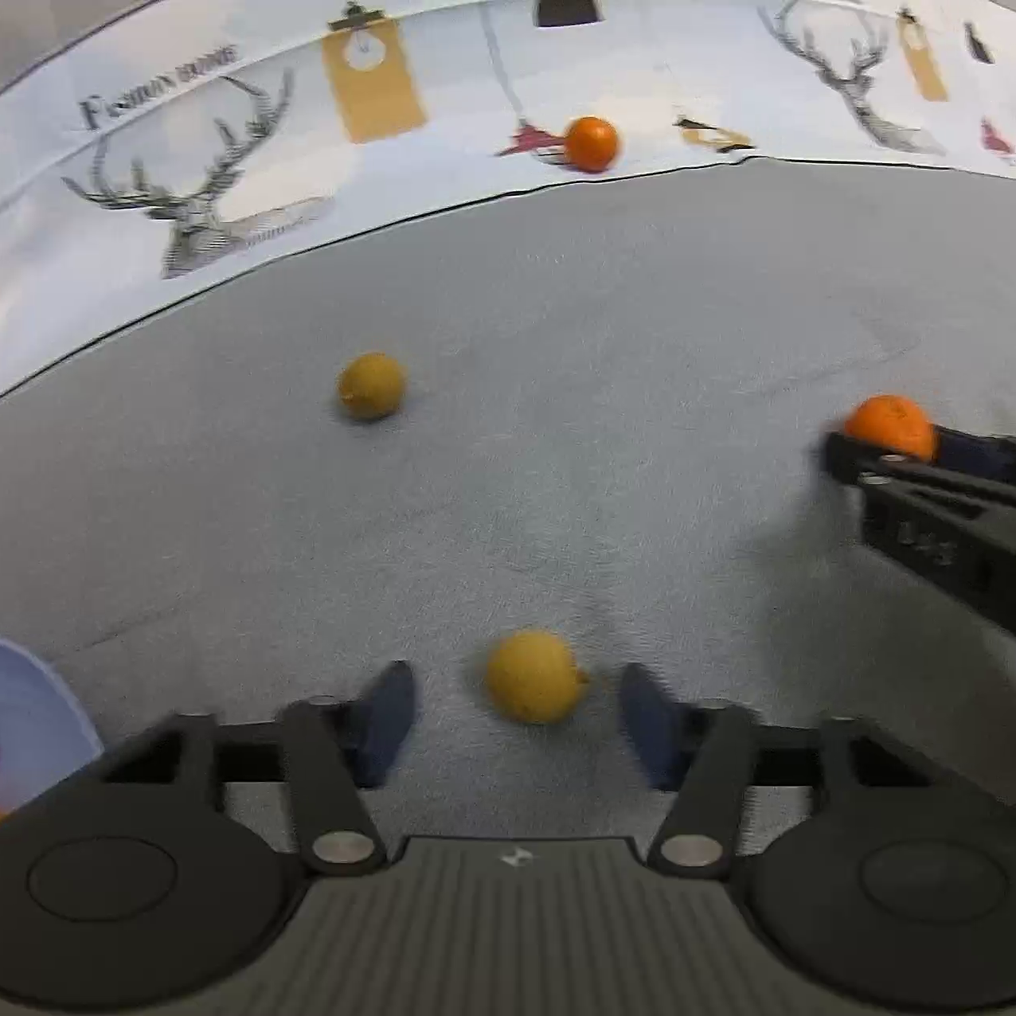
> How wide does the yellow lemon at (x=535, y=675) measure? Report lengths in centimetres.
About 2.8 cm.
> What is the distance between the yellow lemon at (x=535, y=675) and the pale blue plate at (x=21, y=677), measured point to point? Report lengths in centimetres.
About 17.2 cm.
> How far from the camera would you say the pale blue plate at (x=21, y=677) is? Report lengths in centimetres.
About 14.1 cm.
